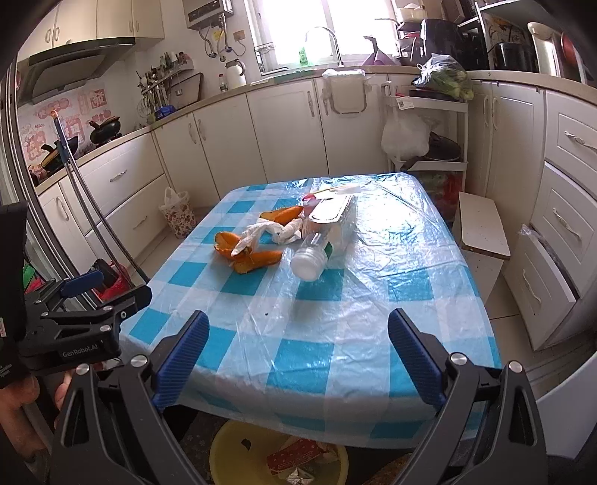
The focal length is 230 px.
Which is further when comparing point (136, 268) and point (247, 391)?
point (136, 268)

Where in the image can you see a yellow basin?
[230, 451]

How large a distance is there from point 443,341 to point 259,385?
18.3cm

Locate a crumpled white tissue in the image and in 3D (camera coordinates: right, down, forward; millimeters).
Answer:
[251, 234], at (-66, -21, 318)

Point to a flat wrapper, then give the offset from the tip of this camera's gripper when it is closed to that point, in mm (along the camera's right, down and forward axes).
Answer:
(335, 191), offset (60, -130, 230)

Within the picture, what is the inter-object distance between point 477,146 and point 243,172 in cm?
127.7

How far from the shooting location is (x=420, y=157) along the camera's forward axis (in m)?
0.807

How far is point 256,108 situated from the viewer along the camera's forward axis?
1.044 metres

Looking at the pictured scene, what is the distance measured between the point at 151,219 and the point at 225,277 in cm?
129.9

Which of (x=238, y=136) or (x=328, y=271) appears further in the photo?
(x=238, y=136)

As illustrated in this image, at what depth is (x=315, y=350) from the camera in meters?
0.210

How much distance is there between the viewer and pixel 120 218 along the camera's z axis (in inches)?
40.18

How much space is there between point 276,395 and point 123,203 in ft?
4.536

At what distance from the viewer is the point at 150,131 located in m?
1.168

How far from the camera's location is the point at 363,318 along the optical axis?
0.229m

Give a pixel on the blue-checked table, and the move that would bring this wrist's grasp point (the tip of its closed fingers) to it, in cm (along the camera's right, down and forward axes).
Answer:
(373, 298), offset (8.4, 1.9, 11.9)

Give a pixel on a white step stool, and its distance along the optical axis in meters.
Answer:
(481, 230), 0.536 meters

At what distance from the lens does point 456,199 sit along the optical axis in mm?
884

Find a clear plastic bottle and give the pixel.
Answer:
(317, 253)

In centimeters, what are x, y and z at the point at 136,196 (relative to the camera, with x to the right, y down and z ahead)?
(-100.0, -32.6, 112.8)

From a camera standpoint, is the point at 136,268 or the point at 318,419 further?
the point at 136,268

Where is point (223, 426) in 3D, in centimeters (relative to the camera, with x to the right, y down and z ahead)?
(-12.5, 29.7, 28.4)

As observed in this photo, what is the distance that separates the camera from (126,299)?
0.131m
